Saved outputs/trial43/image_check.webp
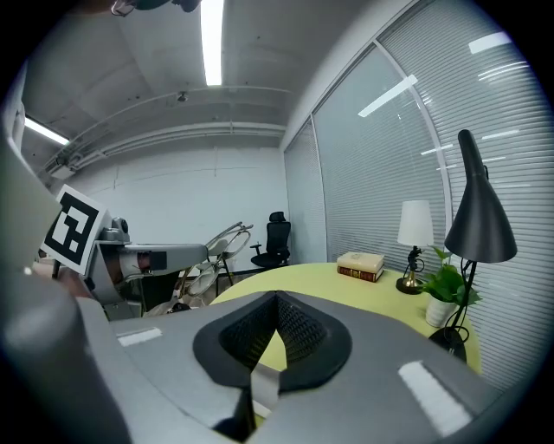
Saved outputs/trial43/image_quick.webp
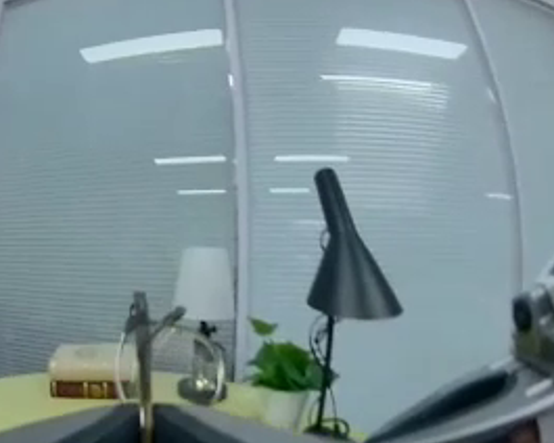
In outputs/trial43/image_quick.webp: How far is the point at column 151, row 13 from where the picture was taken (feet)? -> 3.7
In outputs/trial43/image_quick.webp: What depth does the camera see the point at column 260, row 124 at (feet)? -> 3.7
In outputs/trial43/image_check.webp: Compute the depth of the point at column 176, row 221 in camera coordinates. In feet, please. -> 7.0
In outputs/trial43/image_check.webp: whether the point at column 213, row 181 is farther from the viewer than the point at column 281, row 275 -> yes
